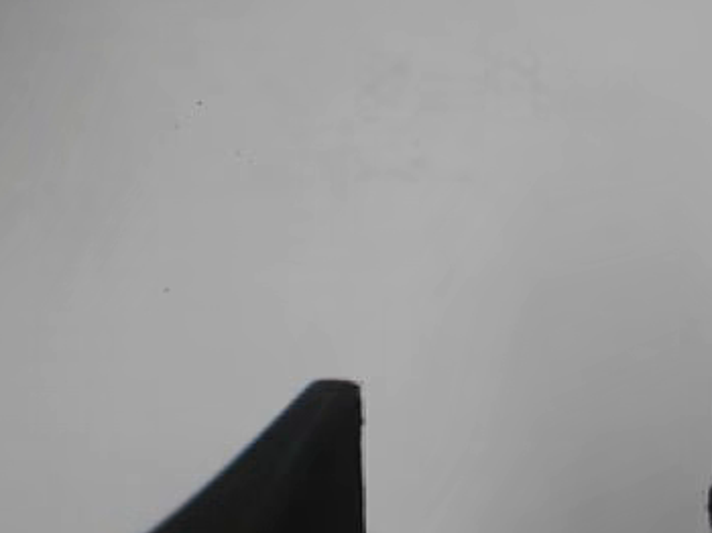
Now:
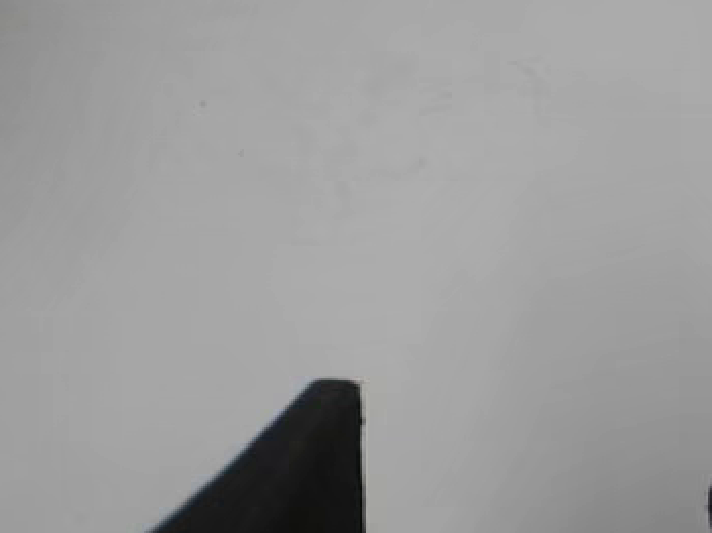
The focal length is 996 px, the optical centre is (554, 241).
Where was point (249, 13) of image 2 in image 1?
[245, 5]
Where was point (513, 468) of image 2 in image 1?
[513, 469]
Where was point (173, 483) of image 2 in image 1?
[171, 482]
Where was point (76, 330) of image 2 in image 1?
[71, 327]
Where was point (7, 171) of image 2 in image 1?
[0, 165]
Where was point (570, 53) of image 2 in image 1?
[569, 49]
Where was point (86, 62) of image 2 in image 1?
[80, 54]
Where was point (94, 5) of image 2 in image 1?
out of view
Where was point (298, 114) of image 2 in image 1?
[295, 109]
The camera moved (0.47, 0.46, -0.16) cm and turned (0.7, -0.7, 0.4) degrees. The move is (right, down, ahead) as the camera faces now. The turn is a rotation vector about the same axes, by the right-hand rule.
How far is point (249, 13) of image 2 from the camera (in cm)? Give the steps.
Match in image 1: (245, 5)
Lens distortion: small
Without the rotation = (245, 5) rotated by (-0.7, 0.7, -0.4) degrees = (258, 21)
Parallax in x = 258 - 249 = 9 px, too small to triangulate
Depth ≈ 47.6 cm
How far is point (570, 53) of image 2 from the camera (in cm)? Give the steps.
Match in image 1: (569, 49)
Lens distortion: small
Without the rotation = (569, 49) rotated by (-0.7, 0.7, -0.4) degrees = (580, 61)
Parallax in x = 580 - 570 = 10 px
Pixels from centre = 580 - 554 = 26 px
Depth = (focal length × move right - pixels from centre × move ahead) / parallax = (996 × 0.47 - 26 × (-0.16)) / 10 = (468.12 - (-4.16)) / 10 = 472.28 / 10 = 47.2 cm
